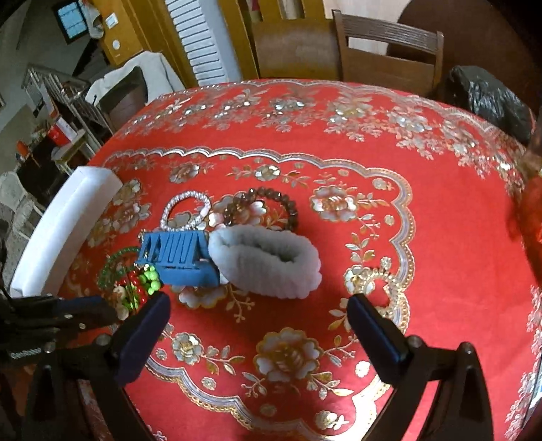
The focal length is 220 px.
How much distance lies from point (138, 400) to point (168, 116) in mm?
519

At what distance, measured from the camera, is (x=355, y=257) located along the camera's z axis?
17.6 centimetres

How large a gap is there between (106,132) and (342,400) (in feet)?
8.934

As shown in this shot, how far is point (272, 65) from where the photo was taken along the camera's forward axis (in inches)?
29.25

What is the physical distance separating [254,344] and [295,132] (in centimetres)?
26.4

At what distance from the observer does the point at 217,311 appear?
168 millimetres

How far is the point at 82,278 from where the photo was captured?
207mm

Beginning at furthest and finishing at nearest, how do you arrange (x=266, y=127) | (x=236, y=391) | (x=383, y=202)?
(x=266, y=127) > (x=383, y=202) > (x=236, y=391)

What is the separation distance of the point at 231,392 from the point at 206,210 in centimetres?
17.8

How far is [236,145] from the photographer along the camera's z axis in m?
0.293

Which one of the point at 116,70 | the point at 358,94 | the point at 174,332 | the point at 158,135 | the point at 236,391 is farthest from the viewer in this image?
the point at 116,70

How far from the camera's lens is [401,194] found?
0.672 feet

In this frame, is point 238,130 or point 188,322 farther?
point 238,130

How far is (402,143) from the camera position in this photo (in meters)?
0.249

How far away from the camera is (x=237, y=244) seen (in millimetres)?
156

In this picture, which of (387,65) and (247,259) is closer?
(247,259)

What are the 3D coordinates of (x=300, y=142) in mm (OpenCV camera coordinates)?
(39, -104, 275)

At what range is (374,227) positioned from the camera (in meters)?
0.188

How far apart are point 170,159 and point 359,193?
10.82 inches

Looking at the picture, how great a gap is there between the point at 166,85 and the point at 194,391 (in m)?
1.105

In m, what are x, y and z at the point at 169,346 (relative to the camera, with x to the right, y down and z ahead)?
(-0.088, 0.110, 0.153)

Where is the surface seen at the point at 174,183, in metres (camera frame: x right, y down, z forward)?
(-0.129, -0.052, 0.271)
